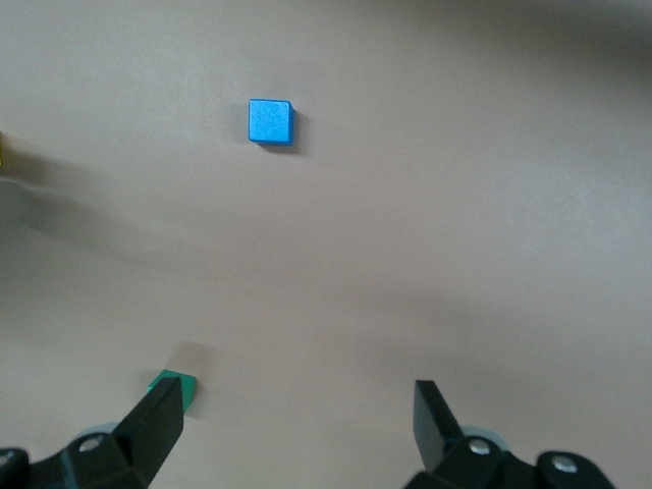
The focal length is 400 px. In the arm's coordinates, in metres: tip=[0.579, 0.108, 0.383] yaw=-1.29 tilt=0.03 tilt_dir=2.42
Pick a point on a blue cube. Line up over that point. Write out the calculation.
Blue cube: pixel (270, 116)
Where the gripper would land: (325, 252)
Error right in the image ≈ -0.063 m
Error up in the image ≈ 0.172 m
Image right, in the arm's axes = (cos(yaw), sin(yaw)) = (cos(-1.29), sin(-1.29)) = (0.277, -0.961)
Image up, in the arm's axes = (-sin(yaw), cos(yaw)) = (0.961, 0.277)
Move = error right · image right + error up · image up = -0.063 · (0.277, -0.961) + 0.172 · (0.961, 0.277) = (0.148, 0.108) m
New position = tip + move = (0.579, 0.108) + (0.148, 0.108) = (0.727, 0.216) m
Distance to move = √(0.148² + 0.108²) = 0.183 m
Lined up before the move (within 0.02 m)? 0.183 ≥ 0.02, so no
